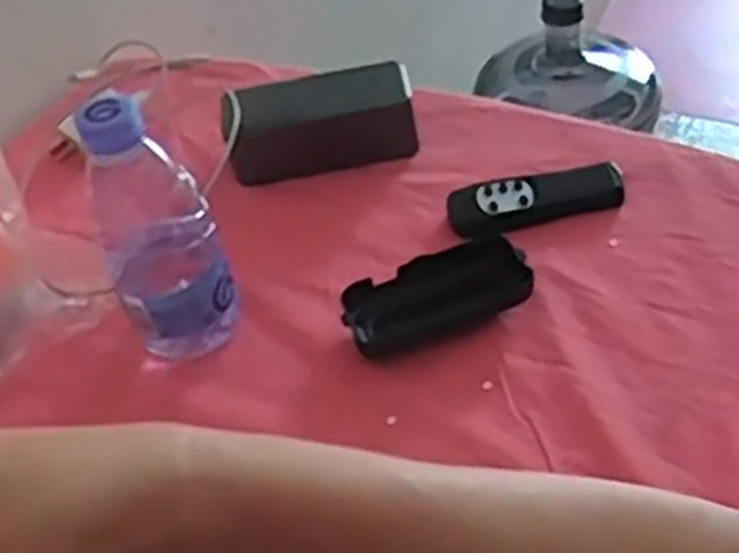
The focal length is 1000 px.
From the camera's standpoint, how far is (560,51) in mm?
1330

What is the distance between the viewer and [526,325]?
578 mm

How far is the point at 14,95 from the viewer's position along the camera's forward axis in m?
0.915

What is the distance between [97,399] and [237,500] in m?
0.322

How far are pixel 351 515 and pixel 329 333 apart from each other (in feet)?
0.917

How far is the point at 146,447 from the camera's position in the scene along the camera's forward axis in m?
0.301

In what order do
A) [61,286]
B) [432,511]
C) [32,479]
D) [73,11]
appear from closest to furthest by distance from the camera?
[32,479] < [432,511] < [61,286] < [73,11]

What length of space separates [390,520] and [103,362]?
1.126ft

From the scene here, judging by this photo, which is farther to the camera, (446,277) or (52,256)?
(52,256)

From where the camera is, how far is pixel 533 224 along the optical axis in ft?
2.075

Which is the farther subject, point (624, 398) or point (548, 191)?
point (548, 191)

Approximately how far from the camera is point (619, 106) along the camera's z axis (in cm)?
142.6

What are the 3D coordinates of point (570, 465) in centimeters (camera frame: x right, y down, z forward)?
(10.6, 10.0, 51.7)

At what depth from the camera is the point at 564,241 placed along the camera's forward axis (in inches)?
24.36

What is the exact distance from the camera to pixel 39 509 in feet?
0.912

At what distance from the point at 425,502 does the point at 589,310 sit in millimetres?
280

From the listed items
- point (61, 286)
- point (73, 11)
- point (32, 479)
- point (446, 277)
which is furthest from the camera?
point (73, 11)

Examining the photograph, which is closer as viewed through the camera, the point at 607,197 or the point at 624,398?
the point at 624,398

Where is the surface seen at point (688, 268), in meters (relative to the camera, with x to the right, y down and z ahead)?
(0.195, -0.004, 0.593)

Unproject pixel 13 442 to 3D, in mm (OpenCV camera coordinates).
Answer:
(-97, 46, 287)

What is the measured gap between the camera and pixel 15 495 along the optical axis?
0.910 ft

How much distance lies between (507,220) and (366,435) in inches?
6.77

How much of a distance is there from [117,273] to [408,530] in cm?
31.1
